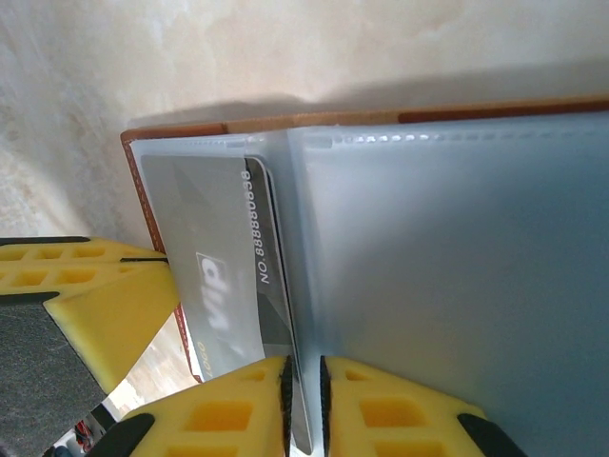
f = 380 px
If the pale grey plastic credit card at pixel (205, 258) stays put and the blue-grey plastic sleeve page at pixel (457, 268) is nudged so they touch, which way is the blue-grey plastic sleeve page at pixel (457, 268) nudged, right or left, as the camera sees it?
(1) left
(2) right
(1) left
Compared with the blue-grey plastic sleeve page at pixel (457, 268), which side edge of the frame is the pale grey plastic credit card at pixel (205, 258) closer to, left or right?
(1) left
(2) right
(1) left
